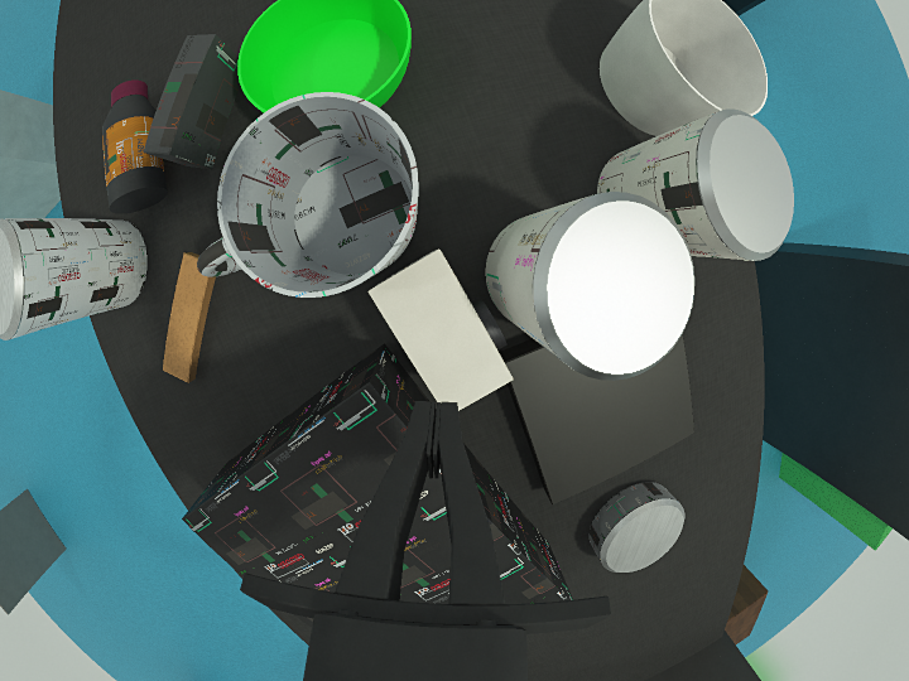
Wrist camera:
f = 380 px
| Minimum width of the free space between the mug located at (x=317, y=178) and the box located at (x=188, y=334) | 3 cm |
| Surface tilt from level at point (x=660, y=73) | 89° |
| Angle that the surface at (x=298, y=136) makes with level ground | 89° |
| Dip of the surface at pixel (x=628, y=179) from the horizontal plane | 90° |
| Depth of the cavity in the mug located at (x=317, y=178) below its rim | 9 cm |
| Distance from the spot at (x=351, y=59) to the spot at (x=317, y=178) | 8 cm |
